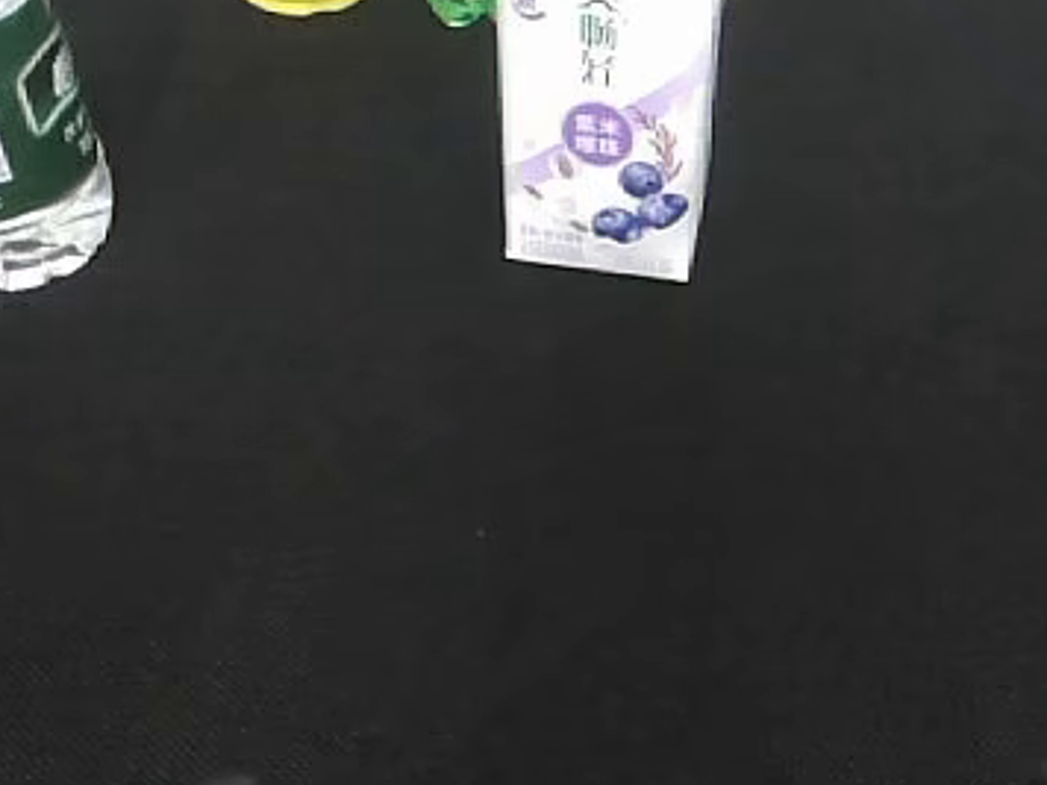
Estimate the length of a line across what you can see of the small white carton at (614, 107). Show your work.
Real size ≈ 5.0 cm
Edges: (504, 107), (710, 107)
Size in pixels = 710 − 504 = 206 px
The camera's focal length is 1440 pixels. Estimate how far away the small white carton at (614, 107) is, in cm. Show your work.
Depth = focal length × real size / size in pixels = 1440 × 5.0 / 206 = 35.0 cm
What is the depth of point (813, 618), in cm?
32.0
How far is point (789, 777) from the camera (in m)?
0.295
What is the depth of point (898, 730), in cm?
30.4
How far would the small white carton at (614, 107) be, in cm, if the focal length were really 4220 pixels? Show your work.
Depth = focal length × real size / size in pixels = 4220 × 5.0 / 206 = 102.4 cm
